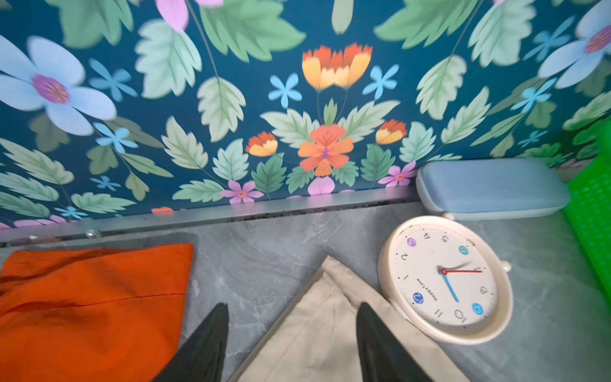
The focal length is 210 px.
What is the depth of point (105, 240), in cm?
30.0
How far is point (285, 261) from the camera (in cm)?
27.8
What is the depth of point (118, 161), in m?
0.253
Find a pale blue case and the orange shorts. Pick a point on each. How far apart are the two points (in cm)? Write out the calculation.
Pale blue case: pixel (489, 189), depth ≈ 27.9 cm
Orange shorts: pixel (89, 307), depth ≈ 23.4 cm
Offset across the image ≈ 49.7 cm
Depth offset = 27.9 − 23.4 = 4.5 cm
Distance = √(offset across the image² + depth offset²) = √(49.7² + 4.5²) = 49.9 cm
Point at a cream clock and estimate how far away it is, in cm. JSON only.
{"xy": [443, 278], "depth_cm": 23.4}
